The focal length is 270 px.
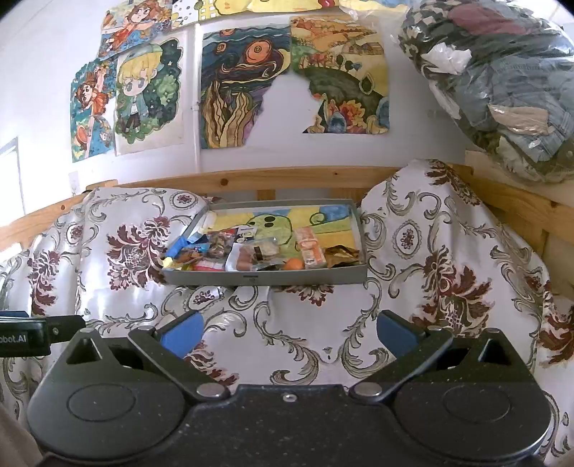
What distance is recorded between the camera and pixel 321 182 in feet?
2.155

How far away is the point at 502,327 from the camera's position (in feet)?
0.702

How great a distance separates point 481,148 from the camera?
1.495 ft

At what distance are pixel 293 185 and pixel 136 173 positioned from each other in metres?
0.509

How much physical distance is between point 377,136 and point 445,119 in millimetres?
227

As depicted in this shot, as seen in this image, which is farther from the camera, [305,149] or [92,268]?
[305,149]

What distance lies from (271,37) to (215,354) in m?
0.772

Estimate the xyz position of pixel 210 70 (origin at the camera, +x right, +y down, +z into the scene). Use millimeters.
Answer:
(-226, -502, 618)

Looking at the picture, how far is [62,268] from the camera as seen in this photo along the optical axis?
1.267ft

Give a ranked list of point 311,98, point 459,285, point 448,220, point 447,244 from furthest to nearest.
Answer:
1. point 311,98
2. point 448,220
3. point 447,244
4. point 459,285

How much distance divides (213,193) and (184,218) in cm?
14.2

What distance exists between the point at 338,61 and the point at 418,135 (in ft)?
1.000

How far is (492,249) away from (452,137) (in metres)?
0.486

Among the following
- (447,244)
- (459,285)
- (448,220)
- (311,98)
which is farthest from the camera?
(311,98)

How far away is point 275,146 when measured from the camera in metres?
0.694

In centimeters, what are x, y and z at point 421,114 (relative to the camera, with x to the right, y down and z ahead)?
(37.3, -37.9, 62.8)

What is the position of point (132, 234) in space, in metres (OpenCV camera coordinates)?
(-0.331, -0.028, 0.496)

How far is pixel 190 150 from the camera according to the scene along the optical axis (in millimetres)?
704

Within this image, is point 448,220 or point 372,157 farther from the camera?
point 372,157

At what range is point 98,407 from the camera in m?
0.040

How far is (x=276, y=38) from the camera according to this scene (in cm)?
57.9

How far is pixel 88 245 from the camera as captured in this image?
415 mm

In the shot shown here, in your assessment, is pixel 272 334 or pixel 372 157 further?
pixel 372 157
